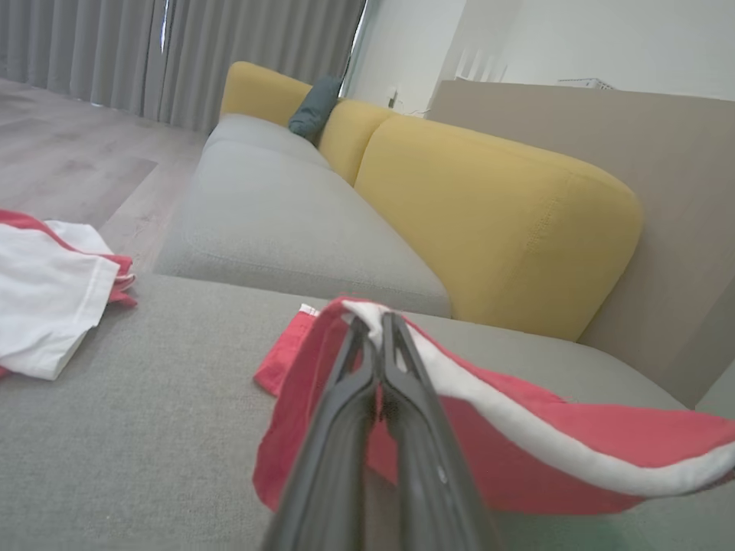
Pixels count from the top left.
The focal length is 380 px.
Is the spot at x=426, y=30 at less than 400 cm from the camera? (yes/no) Yes.
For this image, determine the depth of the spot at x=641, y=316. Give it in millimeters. Approx. 765 mm.
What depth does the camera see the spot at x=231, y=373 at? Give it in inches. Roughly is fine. Approx. 12 in.
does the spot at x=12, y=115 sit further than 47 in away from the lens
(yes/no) Yes.
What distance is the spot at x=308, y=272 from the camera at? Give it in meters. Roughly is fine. Approx. 0.66 m.
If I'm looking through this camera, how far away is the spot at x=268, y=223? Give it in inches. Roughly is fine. Approx. 29 in.
